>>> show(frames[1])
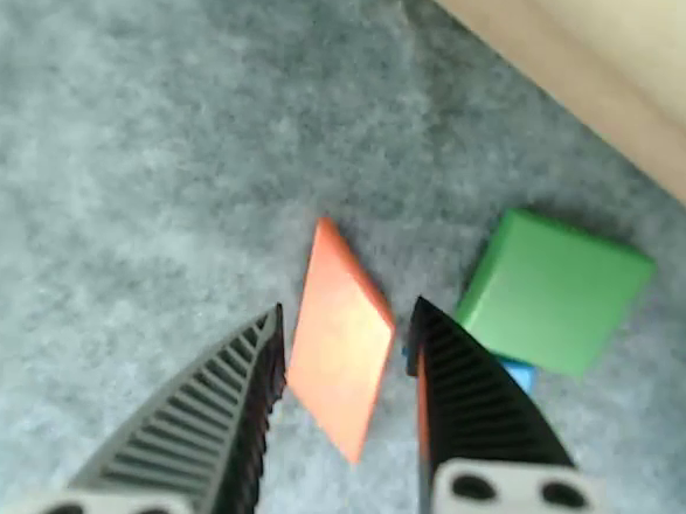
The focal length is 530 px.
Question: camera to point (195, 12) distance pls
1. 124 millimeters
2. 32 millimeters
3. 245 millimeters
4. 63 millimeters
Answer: 1

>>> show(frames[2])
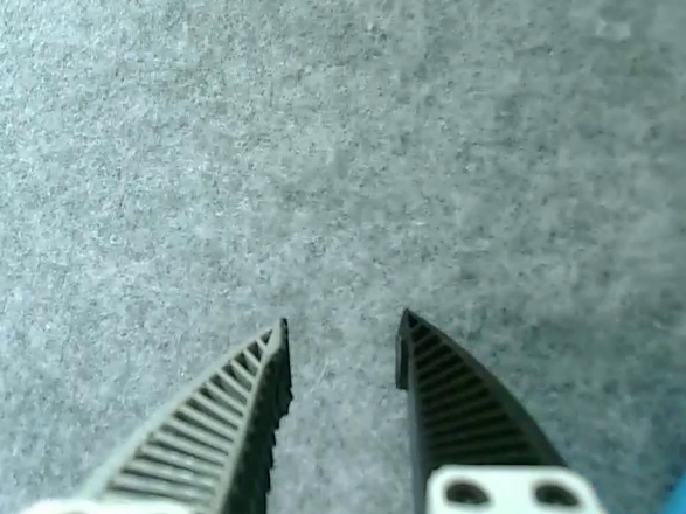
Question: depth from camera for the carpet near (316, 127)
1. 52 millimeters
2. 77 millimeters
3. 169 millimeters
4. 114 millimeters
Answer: 3

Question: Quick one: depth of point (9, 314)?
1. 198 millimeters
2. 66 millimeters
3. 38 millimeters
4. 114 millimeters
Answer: 1

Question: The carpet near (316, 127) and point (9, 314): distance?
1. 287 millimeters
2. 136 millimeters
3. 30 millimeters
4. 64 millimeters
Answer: 2

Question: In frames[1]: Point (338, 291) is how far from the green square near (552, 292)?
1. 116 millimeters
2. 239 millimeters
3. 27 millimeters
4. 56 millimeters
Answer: 4

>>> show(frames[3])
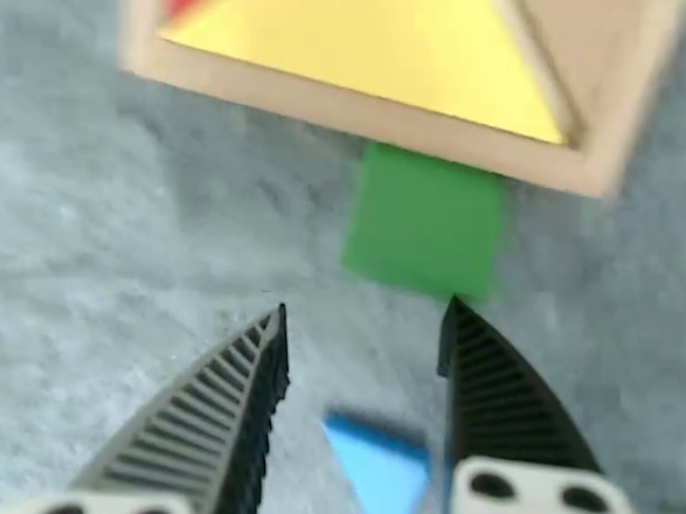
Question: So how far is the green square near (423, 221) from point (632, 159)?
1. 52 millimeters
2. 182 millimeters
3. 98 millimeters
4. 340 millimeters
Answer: 1

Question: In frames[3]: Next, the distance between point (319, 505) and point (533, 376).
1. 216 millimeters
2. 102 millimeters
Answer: 2

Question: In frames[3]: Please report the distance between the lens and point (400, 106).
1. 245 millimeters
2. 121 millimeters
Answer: 2

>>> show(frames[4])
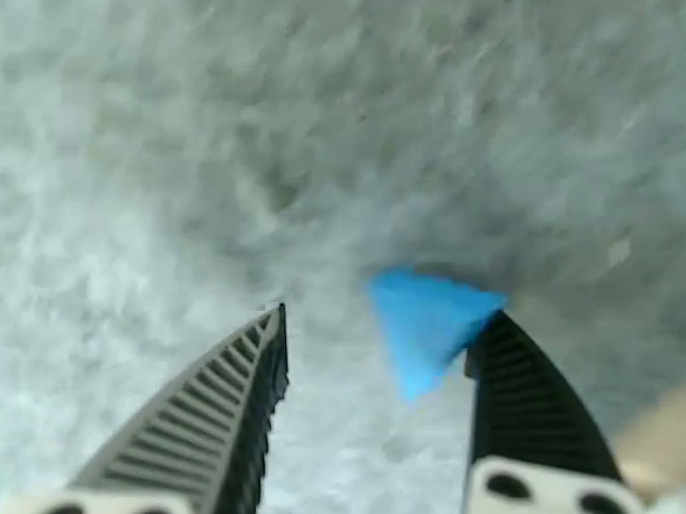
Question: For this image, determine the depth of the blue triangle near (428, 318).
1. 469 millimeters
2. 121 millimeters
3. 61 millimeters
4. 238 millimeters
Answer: 2

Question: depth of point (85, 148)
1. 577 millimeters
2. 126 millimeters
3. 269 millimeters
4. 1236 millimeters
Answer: 2

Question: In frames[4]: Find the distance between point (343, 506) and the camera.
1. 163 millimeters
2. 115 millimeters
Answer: 1

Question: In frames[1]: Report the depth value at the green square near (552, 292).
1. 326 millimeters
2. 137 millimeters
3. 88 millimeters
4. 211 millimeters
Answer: 2

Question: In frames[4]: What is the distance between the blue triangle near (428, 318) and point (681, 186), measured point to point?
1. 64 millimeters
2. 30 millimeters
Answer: 1

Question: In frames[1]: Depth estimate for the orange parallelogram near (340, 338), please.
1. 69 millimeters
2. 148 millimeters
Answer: 2

